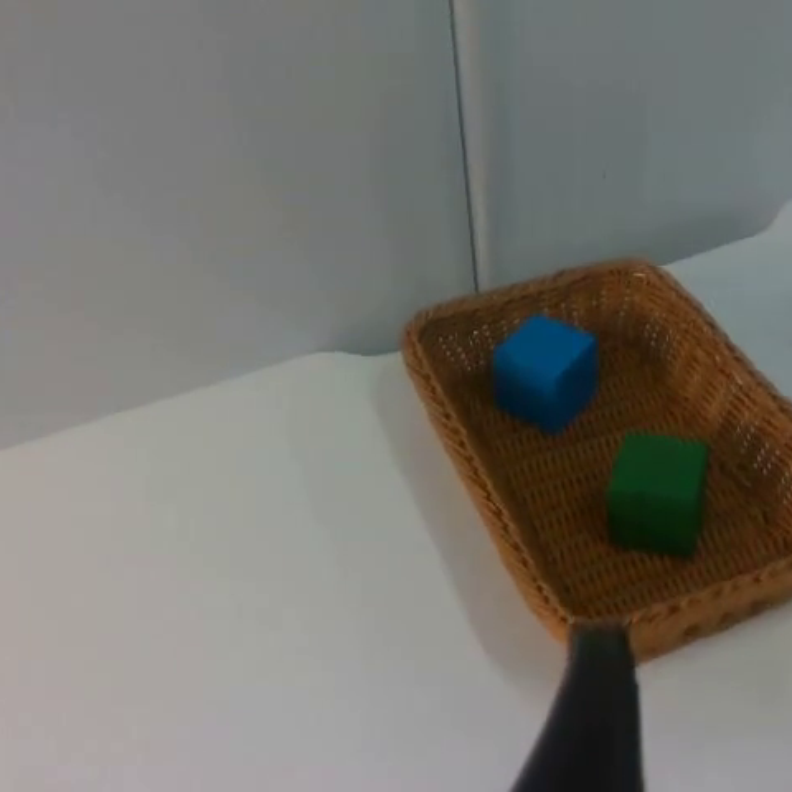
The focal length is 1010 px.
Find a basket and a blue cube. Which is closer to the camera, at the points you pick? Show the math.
Basket: pixel (736, 596), depth ≈ 49.8 cm
Blue cube: pixel (542, 373), depth ≈ 63.1 cm
Comparison: 49.8 < 63.1
Closer to the camera: basket
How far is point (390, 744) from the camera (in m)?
0.516
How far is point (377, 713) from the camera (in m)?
0.529
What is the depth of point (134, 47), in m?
0.564
